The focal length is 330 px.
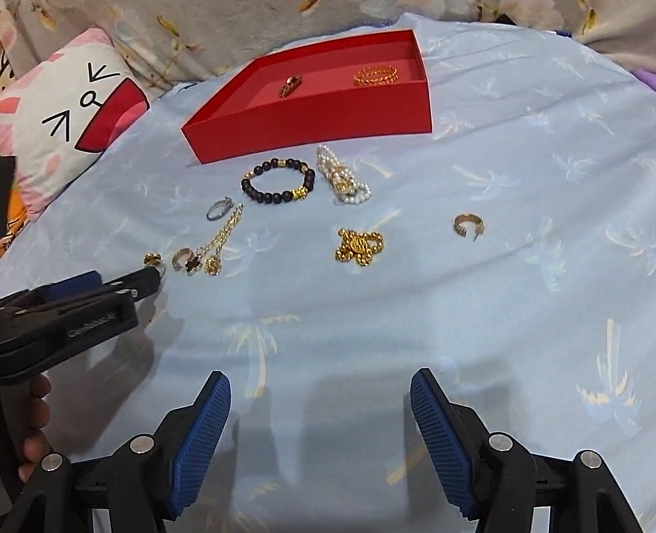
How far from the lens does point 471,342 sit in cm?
13.9

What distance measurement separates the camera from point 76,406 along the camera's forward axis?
16.6cm

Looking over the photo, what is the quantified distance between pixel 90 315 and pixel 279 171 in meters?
0.197

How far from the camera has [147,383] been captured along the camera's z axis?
0.167 metres

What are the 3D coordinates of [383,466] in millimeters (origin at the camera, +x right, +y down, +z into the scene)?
(22, 78, 114)

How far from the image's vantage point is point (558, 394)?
0.366ft

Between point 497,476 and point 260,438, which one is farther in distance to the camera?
point 260,438

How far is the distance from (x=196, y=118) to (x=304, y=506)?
0.361 meters

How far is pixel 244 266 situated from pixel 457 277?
0.420 ft

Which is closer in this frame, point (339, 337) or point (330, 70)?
point (339, 337)

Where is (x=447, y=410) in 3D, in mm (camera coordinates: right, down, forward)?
(35, 41, 86)

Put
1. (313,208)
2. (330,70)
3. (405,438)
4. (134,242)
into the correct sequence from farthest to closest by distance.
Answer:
(330,70), (134,242), (313,208), (405,438)

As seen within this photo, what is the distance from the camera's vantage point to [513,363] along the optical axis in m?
0.127

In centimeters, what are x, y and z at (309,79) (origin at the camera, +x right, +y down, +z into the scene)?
(-2.5, -27.4, 43.3)

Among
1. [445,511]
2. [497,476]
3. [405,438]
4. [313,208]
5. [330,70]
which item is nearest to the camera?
[497,476]

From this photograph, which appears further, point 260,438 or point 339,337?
point 339,337

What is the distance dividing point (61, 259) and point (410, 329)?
1.273 feet

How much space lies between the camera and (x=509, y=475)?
0.188 ft

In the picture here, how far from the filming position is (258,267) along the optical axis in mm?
205

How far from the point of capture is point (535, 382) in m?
0.118

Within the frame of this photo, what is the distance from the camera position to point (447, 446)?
0.249 feet

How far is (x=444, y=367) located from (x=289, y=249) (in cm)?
11.8

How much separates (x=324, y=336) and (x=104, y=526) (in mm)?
165
